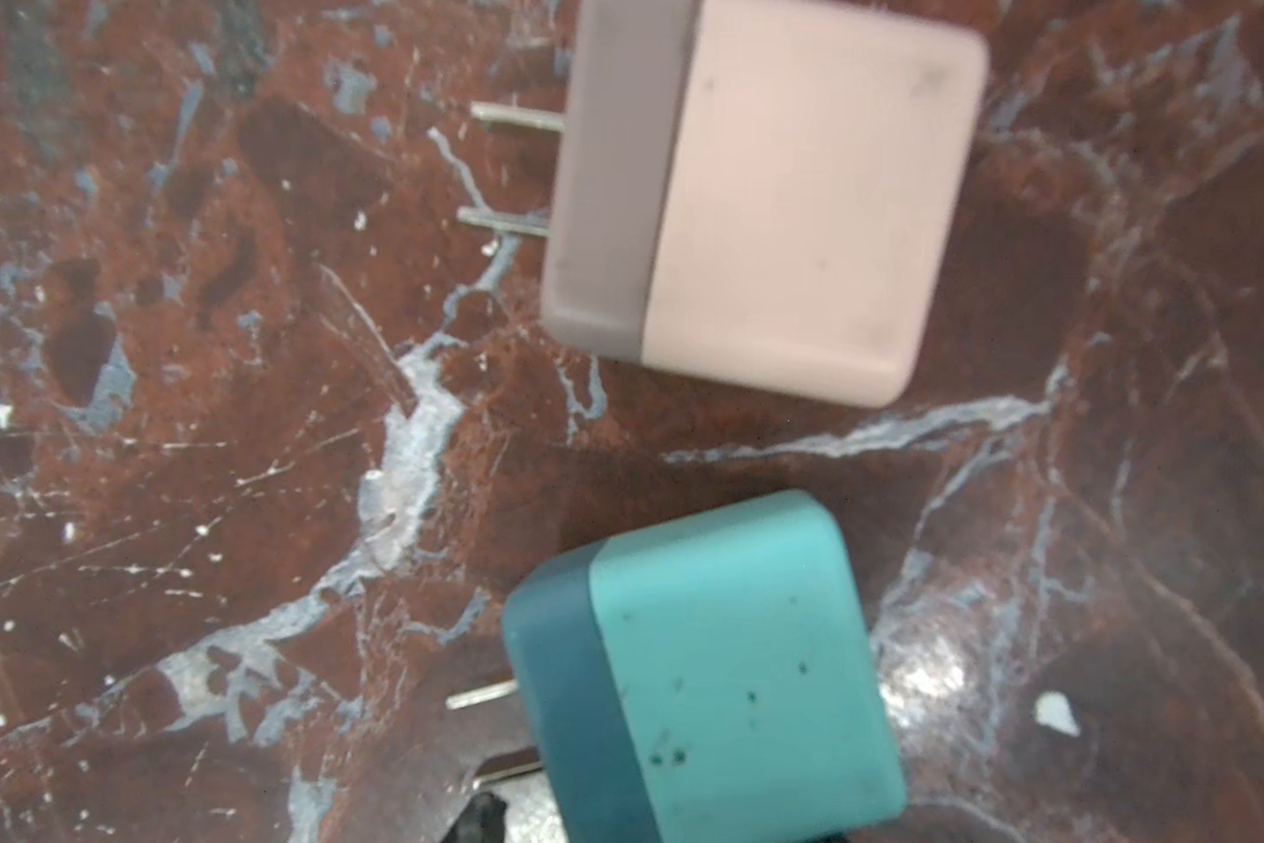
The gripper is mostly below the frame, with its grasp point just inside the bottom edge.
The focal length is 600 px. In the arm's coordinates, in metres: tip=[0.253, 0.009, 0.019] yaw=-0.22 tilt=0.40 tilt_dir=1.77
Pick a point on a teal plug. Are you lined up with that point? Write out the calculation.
Teal plug: pixel (684, 637)
Where the gripper would land: (628, 822)
Error right in the image: about 0.010 m
Error up in the image: about 0.034 m
Image right, in the arm's axes = (cos(yaw), sin(yaw)) = (cos(-0.22), sin(-0.22)) = (0.976, -0.218)
Image up, in the arm's axes = (-sin(yaw), cos(yaw)) = (0.218, 0.976)
Move = error right * image right + error up * image up = 0.010 * (0.976, -0.218) + 0.034 * (0.218, 0.976) = (0.017, 0.031) m
Goal = tip + move = (0.253, 0.009) + (0.017, 0.031) = (0.270, 0.040) m
Length of the move = sqrt(0.017^2 + 0.031^2) = 0.035 m
Lined up (within 0.02 m)? 0.035 >= 0.02, so no
